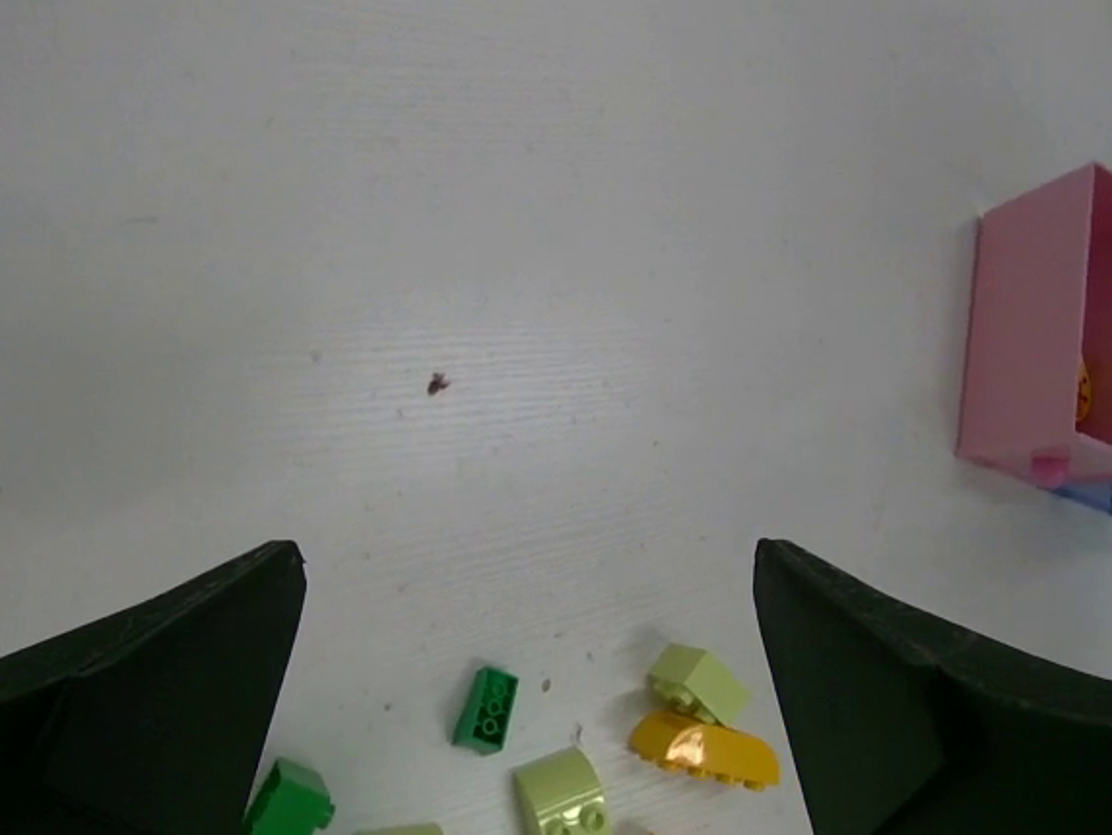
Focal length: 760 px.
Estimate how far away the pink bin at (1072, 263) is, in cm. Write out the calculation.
Actual size ≈ 17.7 cm
Edges: (1061, 484), (1064, 177)
Size in the image = √((1064 - 1061)² + (484 - 177)²) = 307 px
Depth = focal length × actual size / size in the image = 760 × 17.7 / 307 = 43.8 cm
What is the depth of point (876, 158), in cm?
45.6
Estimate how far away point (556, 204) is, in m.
0.366
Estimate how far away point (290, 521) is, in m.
0.303
